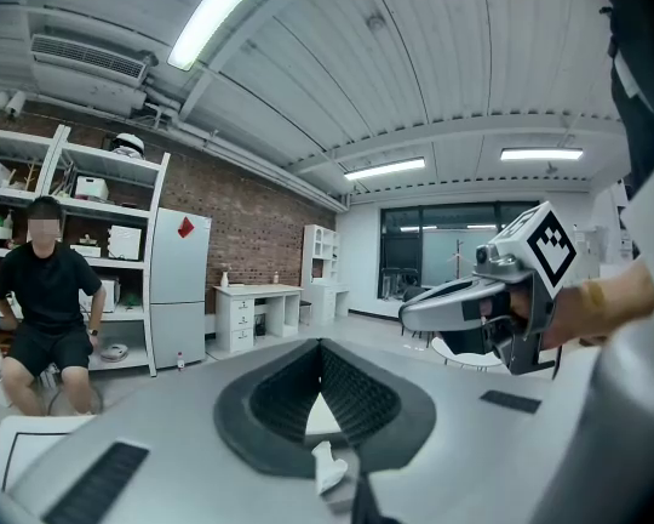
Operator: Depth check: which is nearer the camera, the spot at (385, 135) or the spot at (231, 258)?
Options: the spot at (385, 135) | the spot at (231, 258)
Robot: the spot at (385, 135)
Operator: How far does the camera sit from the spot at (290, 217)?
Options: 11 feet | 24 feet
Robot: 11 feet
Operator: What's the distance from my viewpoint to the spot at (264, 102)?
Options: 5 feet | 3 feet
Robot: 5 feet
